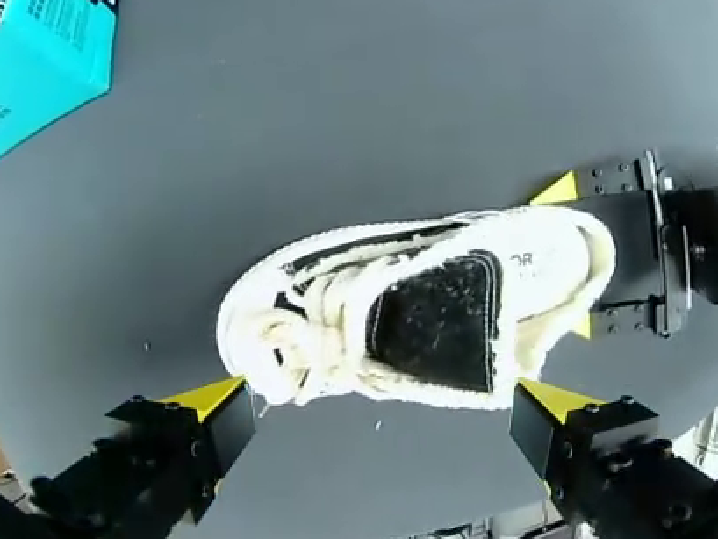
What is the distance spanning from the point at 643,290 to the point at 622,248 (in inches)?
1.84

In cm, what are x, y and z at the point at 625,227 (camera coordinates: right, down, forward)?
(21.8, -3.3, 24.6)

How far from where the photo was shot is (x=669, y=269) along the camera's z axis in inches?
7.05

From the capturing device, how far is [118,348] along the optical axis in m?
0.264

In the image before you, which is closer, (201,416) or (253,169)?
(201,416)

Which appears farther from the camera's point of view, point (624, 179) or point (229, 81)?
point (229, 81)

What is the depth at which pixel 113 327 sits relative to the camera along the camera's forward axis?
0.863 ft

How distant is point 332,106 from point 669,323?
282mm

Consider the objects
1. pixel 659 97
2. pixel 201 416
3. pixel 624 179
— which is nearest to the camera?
pixel 201 416

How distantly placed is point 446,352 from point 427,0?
0.264 metres

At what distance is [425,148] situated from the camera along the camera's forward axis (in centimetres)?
24.7

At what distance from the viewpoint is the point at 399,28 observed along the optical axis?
0.785ft

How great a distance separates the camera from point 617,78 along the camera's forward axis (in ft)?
0.774

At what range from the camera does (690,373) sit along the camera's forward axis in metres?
0.257

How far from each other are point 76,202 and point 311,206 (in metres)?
0.220

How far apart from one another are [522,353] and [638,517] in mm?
151

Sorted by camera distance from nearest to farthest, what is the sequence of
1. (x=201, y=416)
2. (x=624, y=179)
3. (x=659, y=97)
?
(x=201, y=416)
(x=624, y=179)
(x=659, y=97)

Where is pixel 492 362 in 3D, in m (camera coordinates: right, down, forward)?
(0.052, 0.037, 0.137)

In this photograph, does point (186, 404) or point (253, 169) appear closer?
point (186, 404)

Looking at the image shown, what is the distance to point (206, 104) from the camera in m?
0.247

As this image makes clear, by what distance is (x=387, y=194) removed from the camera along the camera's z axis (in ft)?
0.820

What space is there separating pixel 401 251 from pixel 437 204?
0.082 meters

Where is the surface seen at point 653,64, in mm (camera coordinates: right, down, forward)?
(284, -198, 232)
